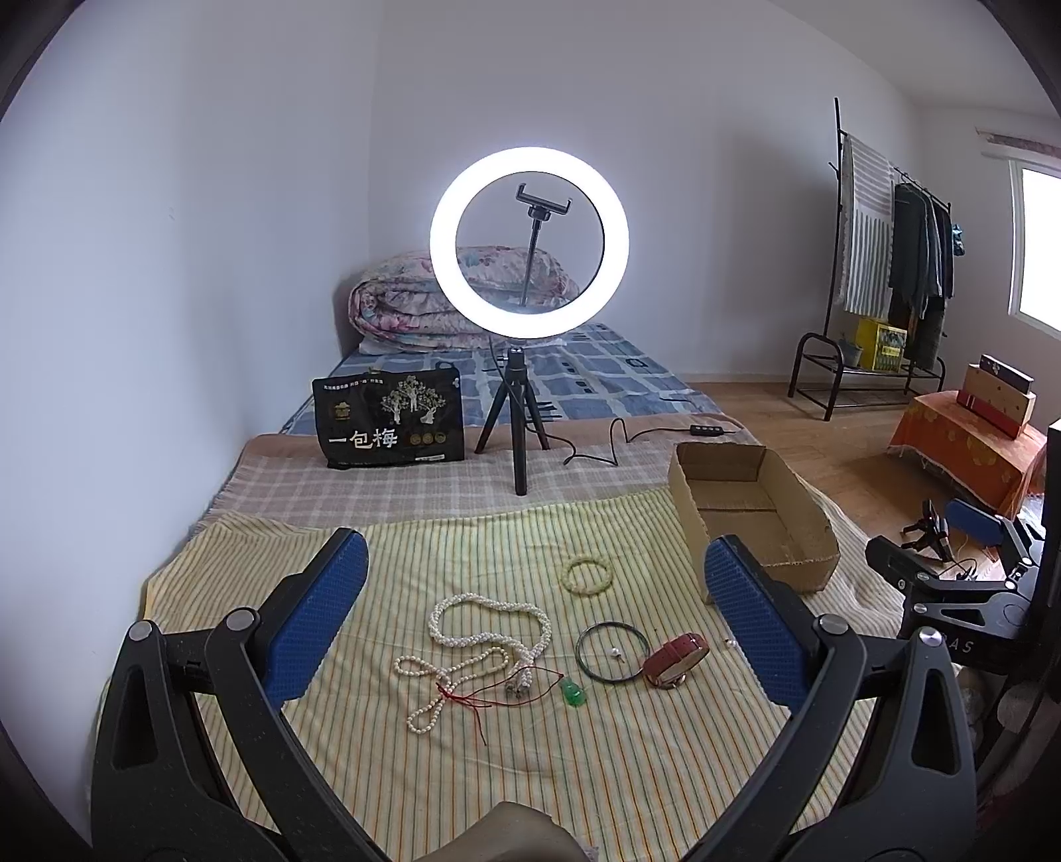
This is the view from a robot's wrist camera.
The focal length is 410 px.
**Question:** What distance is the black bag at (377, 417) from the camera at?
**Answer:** ~59.5 centimeters

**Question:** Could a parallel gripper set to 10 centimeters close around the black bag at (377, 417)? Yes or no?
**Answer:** No

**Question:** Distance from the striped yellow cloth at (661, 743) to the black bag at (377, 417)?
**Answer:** ~55.8 centimeters

